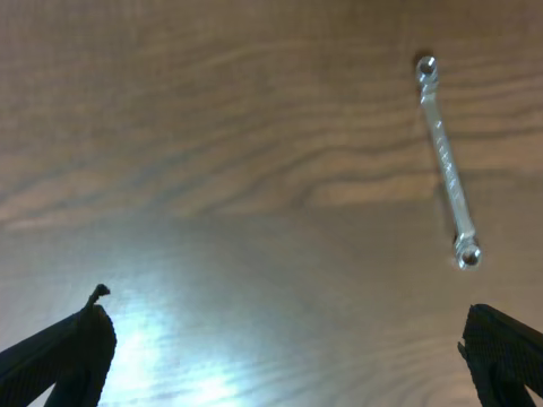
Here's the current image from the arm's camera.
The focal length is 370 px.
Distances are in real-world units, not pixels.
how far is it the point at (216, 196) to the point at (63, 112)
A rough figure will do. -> ~0.12 m
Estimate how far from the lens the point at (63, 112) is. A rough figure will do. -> ~0.27 m
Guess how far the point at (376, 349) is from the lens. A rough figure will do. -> ~0.30 m
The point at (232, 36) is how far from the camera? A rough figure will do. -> ~0.26 m
